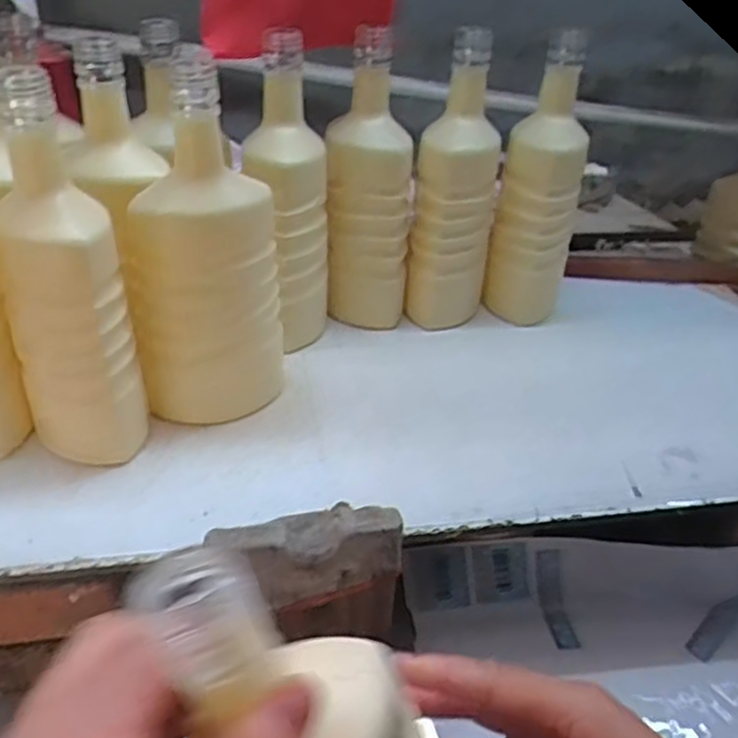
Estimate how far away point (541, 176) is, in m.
0.593
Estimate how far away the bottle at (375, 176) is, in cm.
61.6
